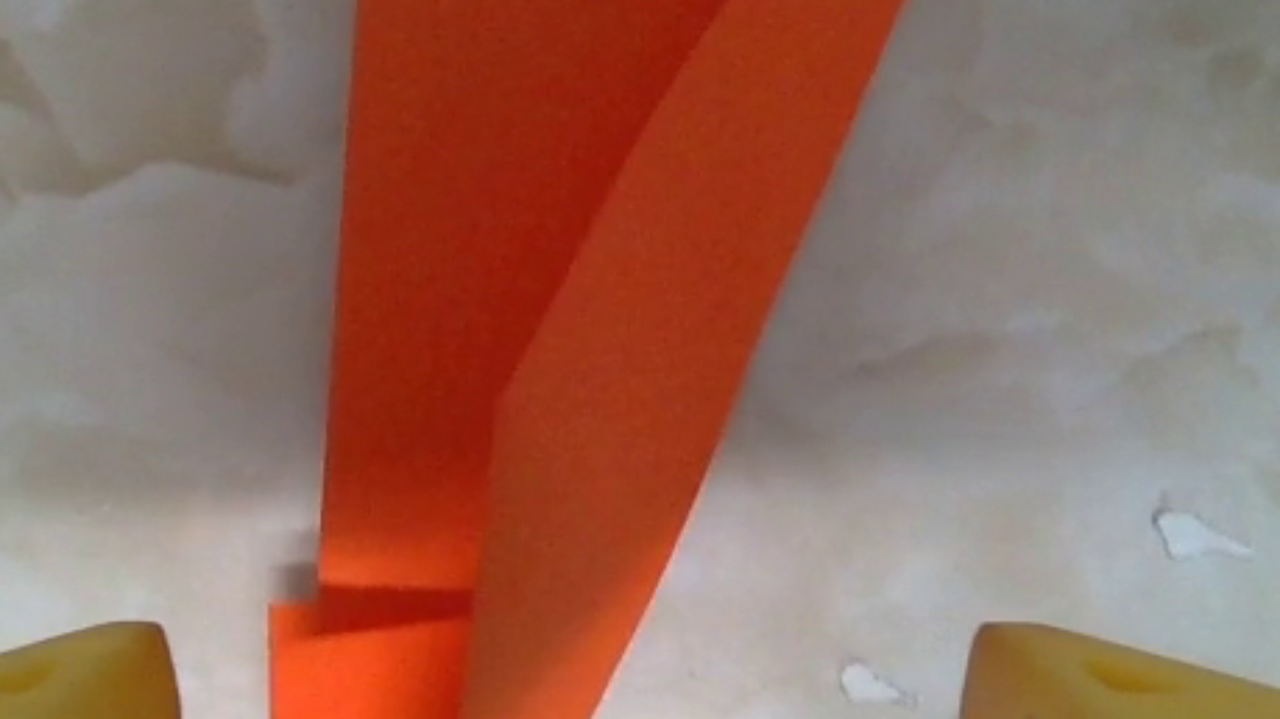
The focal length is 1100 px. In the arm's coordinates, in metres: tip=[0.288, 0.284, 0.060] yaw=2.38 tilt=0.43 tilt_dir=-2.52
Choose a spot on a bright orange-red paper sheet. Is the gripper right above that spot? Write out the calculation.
Bright orange-red paper sheet: pixel (626, 29)
Where the gripper would land: (535, 519)
Error right in the picture ≈ 0.010 m
Error up in the picture ≈ 0.063 m
Picture right, in the arm's axes = (cos(yaw), sin(yaw)) = (cos(2.38), sin(2.38)) = (-0.724, 0.690)
Picture up, in the arm's axes = (-sin(yaw), cos(yaw)) = (-0.690, -0.724)
Move = error right × picture right + error up × picture up = 0.010 × (-0.724, 0.690) + 0.063 × (-0.690, -0.724) = (-0.051, -0.039) m
Goal = tip + move = (0.288, 0.284) + (-0.051, -0.039) = (0.237, 0.245) m
Distance to move = √((-0.051)² + (-0.039)²) = 0.064 m
Lined up (within 0.02 m)? 0.064 ≥ 0.02, so no
